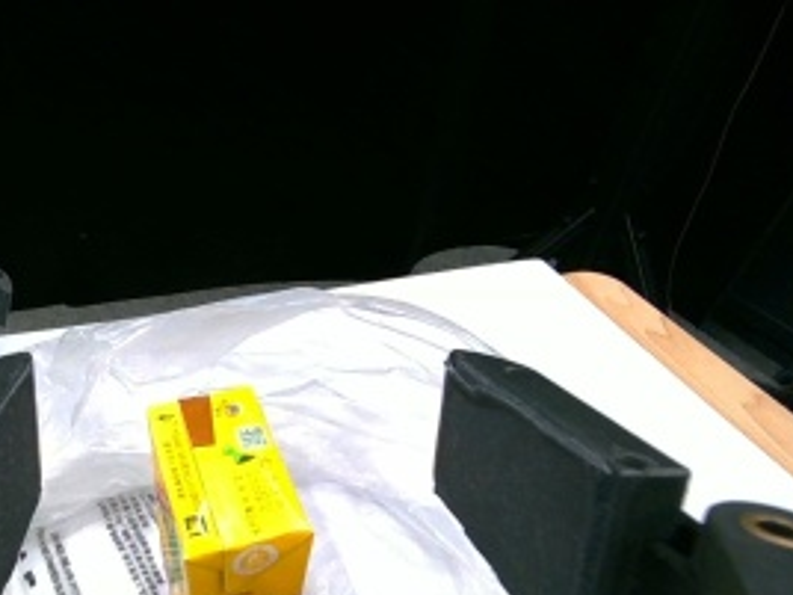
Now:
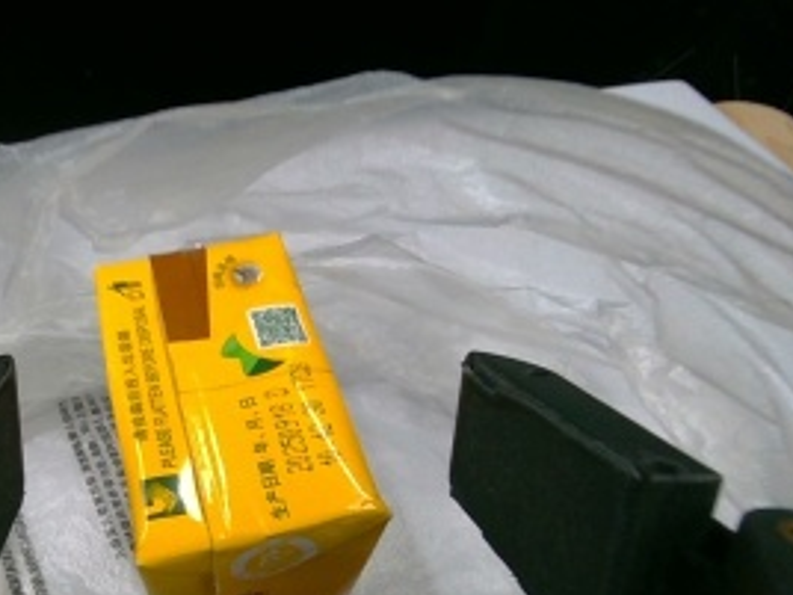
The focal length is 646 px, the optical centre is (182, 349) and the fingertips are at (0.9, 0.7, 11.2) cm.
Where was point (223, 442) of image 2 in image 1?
[226, 498]
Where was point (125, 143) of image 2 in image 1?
[153, 328]
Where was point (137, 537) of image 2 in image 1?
[182, 548]
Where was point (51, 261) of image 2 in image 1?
[104, 402]
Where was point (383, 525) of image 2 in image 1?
[311, 538]
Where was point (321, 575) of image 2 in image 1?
[281, 577]
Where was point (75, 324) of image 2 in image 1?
[118, 443]
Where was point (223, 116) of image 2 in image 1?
[214, 312]
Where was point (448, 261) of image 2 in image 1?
[361, 397]
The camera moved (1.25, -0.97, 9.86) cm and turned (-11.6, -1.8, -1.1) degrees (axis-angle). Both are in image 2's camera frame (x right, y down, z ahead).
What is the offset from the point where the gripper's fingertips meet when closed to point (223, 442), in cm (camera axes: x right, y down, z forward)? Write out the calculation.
In image 1: (226, 498)
Lens distortion: small
Corrected for the turn = (226, 498) rotated by (11.6, 1.8, 1.1) degrees = (244, 366)
Parallax in y = 366 - 442 = -76 px
Pixels from centre = 366 - 349 = 17 px
Depth = (focal length × move down - pixels from centre × move ahead) / parallax = (646 × (-0.97) - 17 × 9.86) / (-76) = (-626.62 - 167.62) / (-76) = -794.24 / (-76) = 10.5 cm
Right of the camera = (x - centre x) × depth / focal length = (223 - 182) × 10.5 / 646 = 0.7 cm
Down from the camera = (y - centre y) × depth / focal length = (442 - 349) × 10.5 / 646 = 1.5 cm
Offset = (right, down, depth) - fingertips = (0.7, 1.5, 10.5) - (0.9, 0.7, 11.2) = (-0.2, 0.8, -0.7) cm
Would the fingertips close on that exact spot? yes
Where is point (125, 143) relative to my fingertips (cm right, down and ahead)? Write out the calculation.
In image 1: (153, 328)
Lens distortion: small
Corrected for the turn = (153, 328) rotated by (11.6, 1.8, 1.1) degrees = (175, 194)
Parallax in y = 194 - 143 = 51 px
Pixels from centre = 194 - 349 = -155 px
Depth = (focal length × move down - pixels from centre × move ahead) / parallax = (646 × (-0.97) - (-155) × 9.86) / 51 = (-626.62 - (-1528.3)) / 51 = 901.68 / 51 = 17.7 cm
Right of the camera = (x - centre x) × depth / focal length = (125 - 182) × 17.7 / 646 = -1.6 cm
Down from the camera = (y - centre y) × depth / focal length = (143 - 349) × 17.7 / 646 = -5.6 cm
Offset = (right, down, depth) - fingertips = (-1.6, -5.6, 17.7) - (0.9, 0.7, 11.2) = (-2.5, -6.3, 6.5) cm
Would the fingertips close on that exact spot? no
